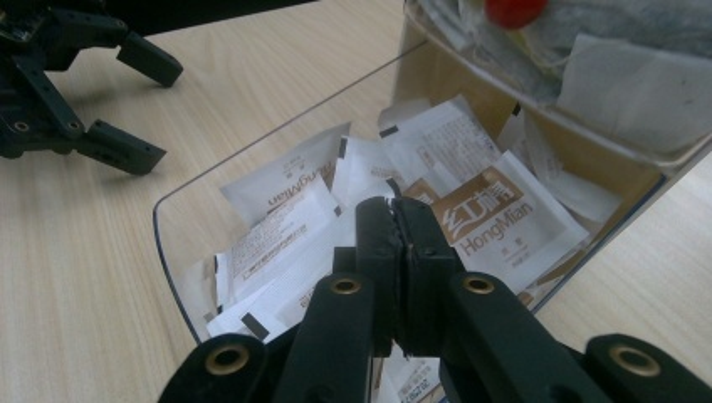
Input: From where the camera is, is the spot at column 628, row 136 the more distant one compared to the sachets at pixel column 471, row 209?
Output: no
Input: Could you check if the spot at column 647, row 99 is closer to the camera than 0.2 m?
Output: yes
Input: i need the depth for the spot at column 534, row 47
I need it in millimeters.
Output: 115
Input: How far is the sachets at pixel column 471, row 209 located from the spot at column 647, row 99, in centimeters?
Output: 6.8
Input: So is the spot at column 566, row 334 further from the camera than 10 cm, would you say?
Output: yes
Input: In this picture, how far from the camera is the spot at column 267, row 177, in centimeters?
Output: 16.9
